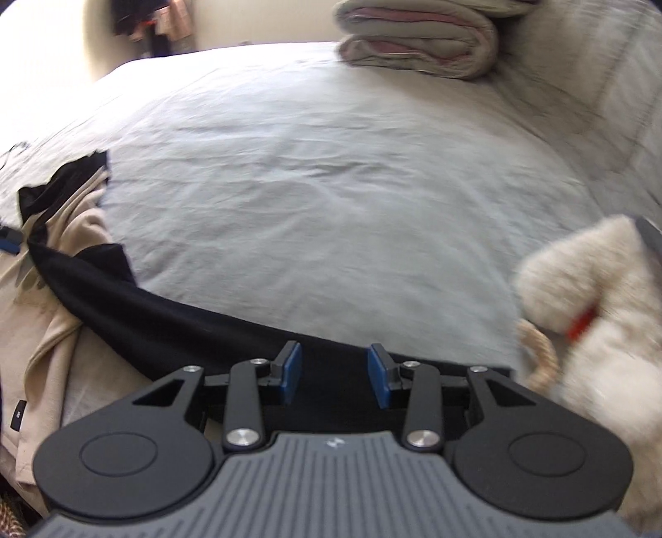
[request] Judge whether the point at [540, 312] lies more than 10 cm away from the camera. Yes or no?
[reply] Yes
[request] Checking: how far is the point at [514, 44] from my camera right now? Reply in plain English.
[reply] The point at [514, 44] appears at a camera distance of 62.5 cm.
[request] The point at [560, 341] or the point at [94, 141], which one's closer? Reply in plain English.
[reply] Between the point at [94, 141] and the point at [560, 341], the one more in the foreground is the point at [560, 341].
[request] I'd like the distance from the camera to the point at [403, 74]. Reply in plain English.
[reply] Relative to the camera, the point at [403, 74] sits at a depth of 73.5 cm.
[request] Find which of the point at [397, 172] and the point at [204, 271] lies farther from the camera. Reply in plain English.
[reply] For the point at [397, 172] versus the point at [204, 271], the deeper object is the point at [397, 172].
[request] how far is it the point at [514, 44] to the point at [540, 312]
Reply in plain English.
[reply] Measured point to point, the point at [514, 44] and the point at [540, 312] are 93.4 cm apart.
